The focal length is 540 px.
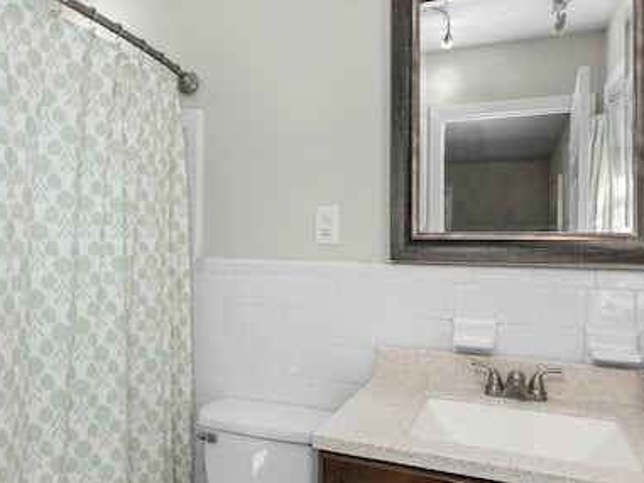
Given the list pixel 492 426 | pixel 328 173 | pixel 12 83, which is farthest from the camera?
pixel 328 173

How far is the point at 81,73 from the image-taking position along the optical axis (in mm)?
1496

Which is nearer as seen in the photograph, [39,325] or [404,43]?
[39,325]

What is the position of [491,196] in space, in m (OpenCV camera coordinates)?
(0.50, -0.13, 1.66)

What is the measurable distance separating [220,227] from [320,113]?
554 mm

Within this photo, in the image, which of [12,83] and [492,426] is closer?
[12,83]

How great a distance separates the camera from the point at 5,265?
4.09 ft

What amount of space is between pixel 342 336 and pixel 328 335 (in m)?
0.05

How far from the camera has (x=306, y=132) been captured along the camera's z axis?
1.87 metres

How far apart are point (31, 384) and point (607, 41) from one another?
181 cm

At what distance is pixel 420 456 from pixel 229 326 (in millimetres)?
968

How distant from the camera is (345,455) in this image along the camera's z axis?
1.25m

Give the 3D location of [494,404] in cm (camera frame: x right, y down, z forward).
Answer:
(47, 45, 154)

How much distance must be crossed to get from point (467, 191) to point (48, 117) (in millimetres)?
1217

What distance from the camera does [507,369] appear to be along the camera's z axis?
1.63 m

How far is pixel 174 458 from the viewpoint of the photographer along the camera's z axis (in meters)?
1.90

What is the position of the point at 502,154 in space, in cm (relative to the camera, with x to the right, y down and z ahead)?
(53, -26, 166)

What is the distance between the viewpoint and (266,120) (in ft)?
6.33

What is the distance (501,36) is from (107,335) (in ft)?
4.83

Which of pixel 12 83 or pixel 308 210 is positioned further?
pixel 308 210

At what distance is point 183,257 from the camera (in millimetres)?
1933

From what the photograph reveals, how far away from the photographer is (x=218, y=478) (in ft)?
5.49

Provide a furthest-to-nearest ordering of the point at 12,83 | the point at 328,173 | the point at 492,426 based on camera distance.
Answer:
1. the point at 328,173
2. the point at 492,426
3. the point at 12,83
